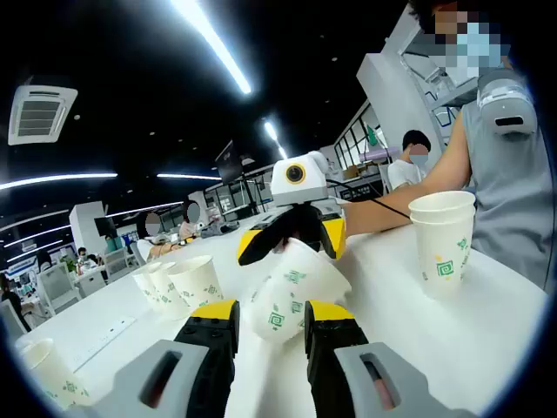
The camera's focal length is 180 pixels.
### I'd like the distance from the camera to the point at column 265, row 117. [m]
3.718 metres

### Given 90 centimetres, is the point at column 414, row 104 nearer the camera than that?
no

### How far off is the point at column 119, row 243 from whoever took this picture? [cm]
263.6 centimetres

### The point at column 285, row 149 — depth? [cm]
578.7 centimetres

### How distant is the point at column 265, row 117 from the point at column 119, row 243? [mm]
4115 millimetres

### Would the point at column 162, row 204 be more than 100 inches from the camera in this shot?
yes

